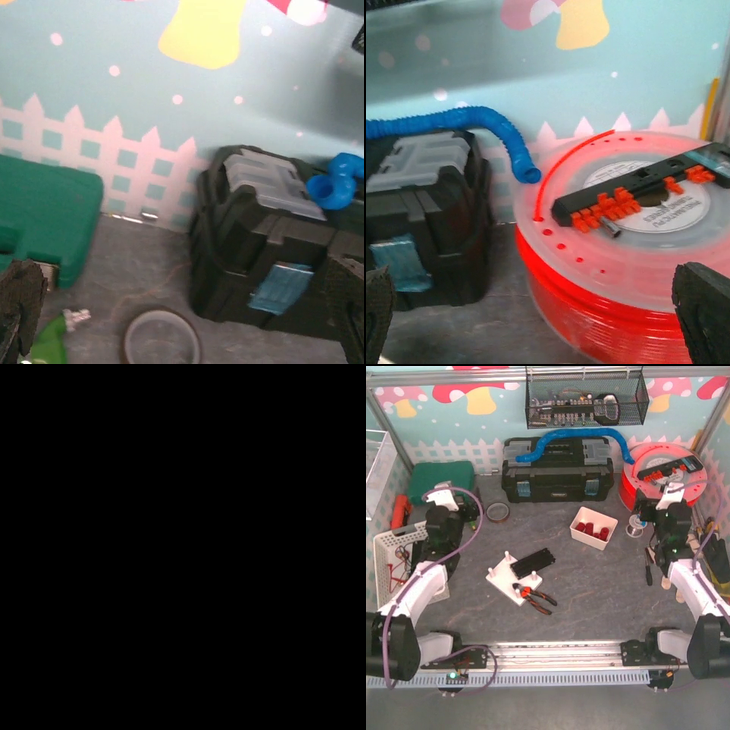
estimated depth of point <653, 303> = 25 centimetres
point <497, 275> depth value = 43 centimetres
lens-to-point <633, 294> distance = 25 centimetres
the spool at <645, 258> depth value = 29 centimetres
point <589, 123> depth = 48 centimetres
point <668, 298> range from camera = 25 centimetres
